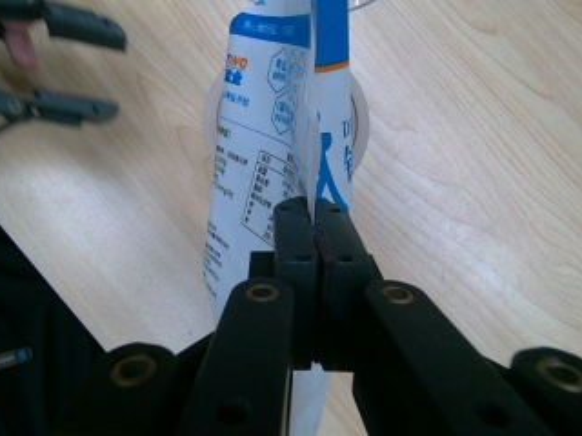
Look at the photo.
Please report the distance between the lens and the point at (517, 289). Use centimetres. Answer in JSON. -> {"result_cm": 29.2}
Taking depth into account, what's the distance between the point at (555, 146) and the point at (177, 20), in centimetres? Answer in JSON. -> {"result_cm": 28.9}
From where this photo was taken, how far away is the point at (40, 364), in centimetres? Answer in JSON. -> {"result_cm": 29.0}
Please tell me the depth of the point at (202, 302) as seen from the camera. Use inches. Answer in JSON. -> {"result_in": 10.7}
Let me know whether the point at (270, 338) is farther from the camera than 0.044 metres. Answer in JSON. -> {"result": true}
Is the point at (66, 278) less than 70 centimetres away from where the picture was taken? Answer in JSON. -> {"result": true}
